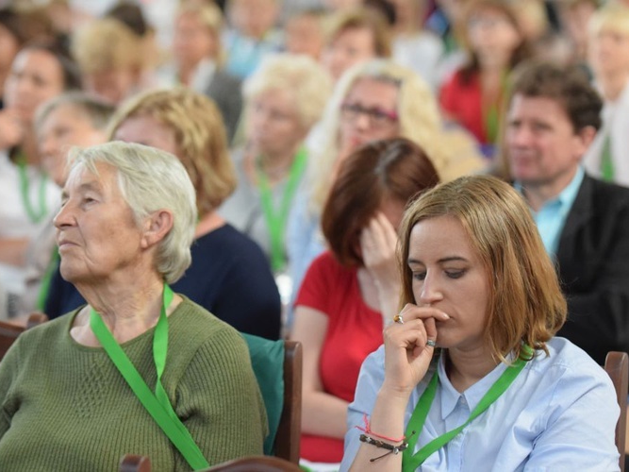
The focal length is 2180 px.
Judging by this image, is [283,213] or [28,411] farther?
[283,213]

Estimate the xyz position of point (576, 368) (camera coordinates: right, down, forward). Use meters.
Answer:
(0.45, 0.23, 3.74)

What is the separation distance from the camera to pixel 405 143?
5.55m

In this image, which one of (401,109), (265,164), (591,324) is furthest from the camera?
(265,164)

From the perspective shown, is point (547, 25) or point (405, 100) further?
point (547, 25)

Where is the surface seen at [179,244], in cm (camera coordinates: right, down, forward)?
(-28, 2, 451)

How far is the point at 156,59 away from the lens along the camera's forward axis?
14.2 metres

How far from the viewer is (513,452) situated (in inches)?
145

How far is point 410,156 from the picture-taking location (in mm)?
5472

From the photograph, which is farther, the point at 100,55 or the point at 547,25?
the point at 547,25

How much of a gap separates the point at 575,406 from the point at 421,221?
18.6 inches

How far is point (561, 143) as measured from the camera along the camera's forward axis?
248 inches

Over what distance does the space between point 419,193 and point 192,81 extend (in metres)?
9.35

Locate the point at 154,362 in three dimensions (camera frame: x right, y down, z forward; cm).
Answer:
(-31, 25, 427)

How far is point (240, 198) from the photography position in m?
8.95

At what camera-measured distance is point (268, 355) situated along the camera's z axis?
4.48m

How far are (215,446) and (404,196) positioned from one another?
4.74ft

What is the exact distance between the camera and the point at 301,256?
7.65 m

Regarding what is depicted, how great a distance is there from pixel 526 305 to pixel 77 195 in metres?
1.06

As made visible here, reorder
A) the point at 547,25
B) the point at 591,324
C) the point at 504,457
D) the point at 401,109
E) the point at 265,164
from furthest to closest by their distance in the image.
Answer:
the point at 547,25 > the point at 265,164 > the point at 401,109 > the point at 591,324 > the point at 504,457

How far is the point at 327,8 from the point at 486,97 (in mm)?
5430

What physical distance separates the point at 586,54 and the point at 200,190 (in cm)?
875

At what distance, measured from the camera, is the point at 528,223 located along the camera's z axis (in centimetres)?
385
